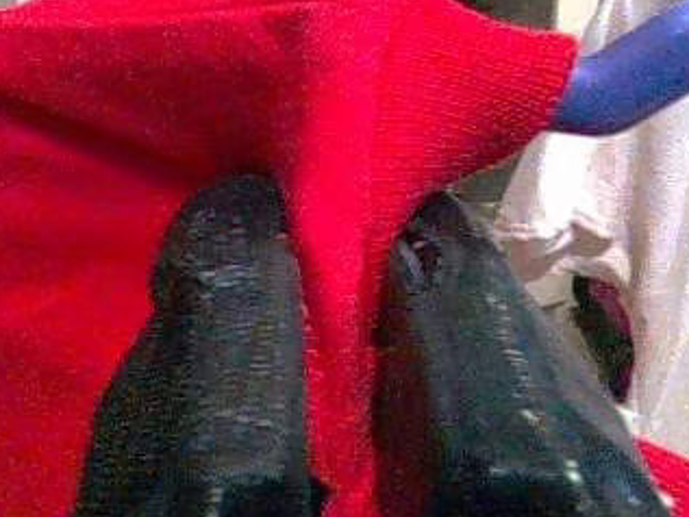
[request] how far is it the point at column 138, row 216 to the point at column 35, row 38
I need it in mm.
[reply] 24
[request] Which has the larger depth value, the point at column 11, row 148 or the point at column 357, row 294?
[reply] point at column 11, row 148
[request] Quick sanity check: the point at column 35, row 38 more than 52 mm out from the camera?
[reply] Yes.
[request] From this vantage point, how far off is the point at column 138, row 216? I need it in mm.
[reply] 104
[request] In this picture, how far from the camera is the point at column 246, row 259? I need it in mm.
[reply] 68
[request] Tell me the distance between the point at column 472, row 324 and the point at column 357, row 294. I need it in mm.
[reply] 11
[request] I'd like the distance from the camera to the point at column 472, row 324. I need it in mm.
[reply] 67
